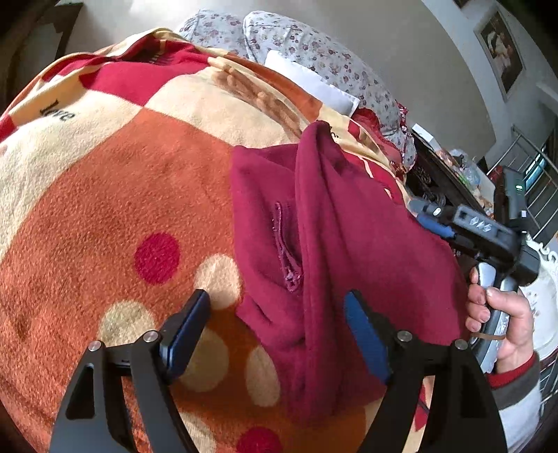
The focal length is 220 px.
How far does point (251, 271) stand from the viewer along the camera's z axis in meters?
0.125

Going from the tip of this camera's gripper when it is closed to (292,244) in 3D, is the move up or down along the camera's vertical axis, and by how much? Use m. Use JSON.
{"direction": "up", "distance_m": 0.029}

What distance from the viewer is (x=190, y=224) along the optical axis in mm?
136

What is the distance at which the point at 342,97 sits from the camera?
687 millimetres

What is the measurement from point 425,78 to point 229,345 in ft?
5.589

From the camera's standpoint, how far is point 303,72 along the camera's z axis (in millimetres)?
613

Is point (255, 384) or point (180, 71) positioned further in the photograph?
point (180, 71)

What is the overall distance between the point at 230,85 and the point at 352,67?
0.769m

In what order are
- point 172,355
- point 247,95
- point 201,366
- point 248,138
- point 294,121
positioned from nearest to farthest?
point 172,355, point 201,366, point 248,138, point 247,95, point 294,121

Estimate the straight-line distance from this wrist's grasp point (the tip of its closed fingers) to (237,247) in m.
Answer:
0.038

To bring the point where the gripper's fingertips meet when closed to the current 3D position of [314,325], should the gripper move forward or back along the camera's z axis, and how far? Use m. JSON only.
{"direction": "back", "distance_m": 0.024}

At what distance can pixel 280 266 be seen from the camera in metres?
0.127

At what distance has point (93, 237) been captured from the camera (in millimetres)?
88

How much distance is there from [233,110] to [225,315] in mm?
186

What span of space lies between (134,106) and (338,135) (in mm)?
431

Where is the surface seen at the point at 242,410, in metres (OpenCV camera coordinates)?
(-0.019, 0.095, 0.086)

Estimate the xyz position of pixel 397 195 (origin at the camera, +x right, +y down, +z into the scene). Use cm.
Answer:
(26.0, -8.5, 41.1)

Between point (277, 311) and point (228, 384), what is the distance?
0.167 feet

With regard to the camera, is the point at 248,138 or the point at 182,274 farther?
the point at 248,138

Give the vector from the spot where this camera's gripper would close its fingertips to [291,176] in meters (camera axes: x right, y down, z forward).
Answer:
(0.011, -0.080, 0.031)

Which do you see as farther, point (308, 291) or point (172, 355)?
point (308, 291)

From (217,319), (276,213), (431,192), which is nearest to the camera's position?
(217,319)

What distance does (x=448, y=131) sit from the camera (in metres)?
1.183

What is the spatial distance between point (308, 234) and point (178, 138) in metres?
0.133

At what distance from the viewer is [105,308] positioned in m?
0.077

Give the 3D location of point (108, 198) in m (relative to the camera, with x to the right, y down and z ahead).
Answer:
(-0.106, -0.022, 0.102)

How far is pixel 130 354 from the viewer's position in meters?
0.055
